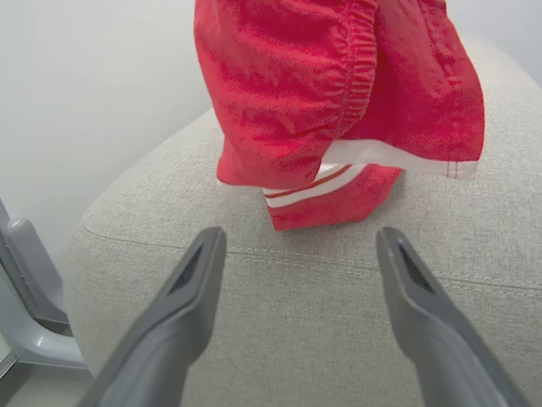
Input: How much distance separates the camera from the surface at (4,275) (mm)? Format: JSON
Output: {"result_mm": 596}
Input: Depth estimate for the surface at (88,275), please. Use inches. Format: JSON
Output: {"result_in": 14.8}
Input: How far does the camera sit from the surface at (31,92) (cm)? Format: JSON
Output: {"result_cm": 61.8}
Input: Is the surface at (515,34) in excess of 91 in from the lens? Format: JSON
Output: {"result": false}
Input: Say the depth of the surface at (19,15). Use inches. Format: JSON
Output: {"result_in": 23.3}
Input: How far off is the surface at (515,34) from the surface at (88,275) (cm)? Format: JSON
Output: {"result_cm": 132.2}
